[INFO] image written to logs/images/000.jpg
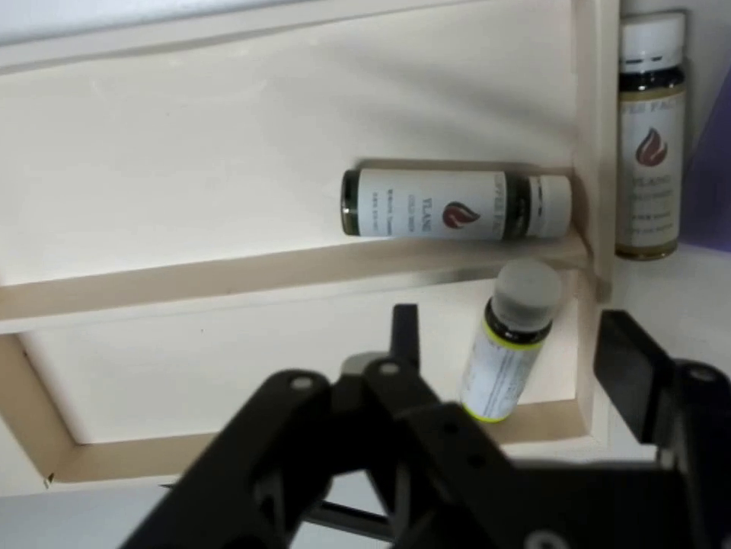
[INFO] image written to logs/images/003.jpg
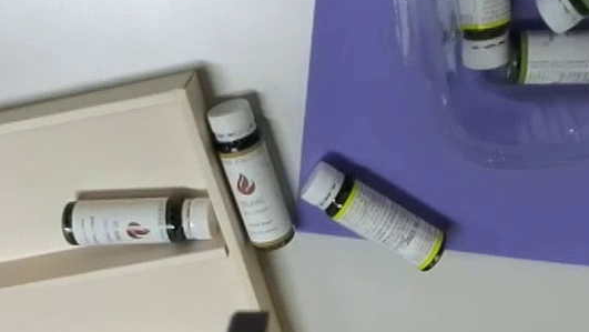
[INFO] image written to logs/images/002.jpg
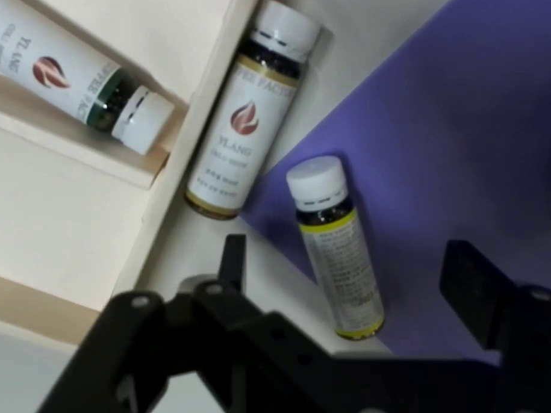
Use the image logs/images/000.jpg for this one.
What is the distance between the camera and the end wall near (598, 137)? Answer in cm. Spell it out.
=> seventeen centimetres
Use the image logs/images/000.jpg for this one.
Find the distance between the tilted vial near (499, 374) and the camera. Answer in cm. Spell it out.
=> nineteen centimetres
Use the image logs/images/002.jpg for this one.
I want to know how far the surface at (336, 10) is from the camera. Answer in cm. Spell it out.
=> sixteen centimetres
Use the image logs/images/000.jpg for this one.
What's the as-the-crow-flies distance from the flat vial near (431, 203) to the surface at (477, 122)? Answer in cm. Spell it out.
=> three centimetres
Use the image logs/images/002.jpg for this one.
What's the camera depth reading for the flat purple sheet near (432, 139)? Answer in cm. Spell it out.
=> eighteen centimetres
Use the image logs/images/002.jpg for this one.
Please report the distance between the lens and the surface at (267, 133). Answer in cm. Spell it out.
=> fifteen centimetres
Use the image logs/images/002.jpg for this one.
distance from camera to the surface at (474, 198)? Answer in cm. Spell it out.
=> nineteen centimetres
